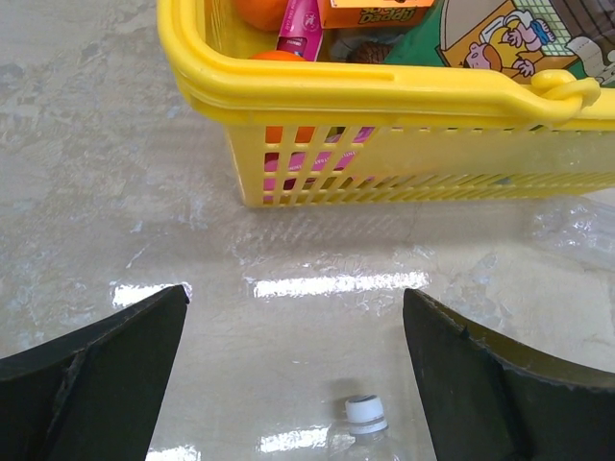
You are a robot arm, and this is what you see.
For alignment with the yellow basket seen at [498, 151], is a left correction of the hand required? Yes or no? no
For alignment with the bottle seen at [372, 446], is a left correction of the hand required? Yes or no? no
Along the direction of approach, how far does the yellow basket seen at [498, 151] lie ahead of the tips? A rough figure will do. 0.11 m
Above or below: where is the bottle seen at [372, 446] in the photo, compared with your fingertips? below
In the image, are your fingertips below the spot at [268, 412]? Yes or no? no
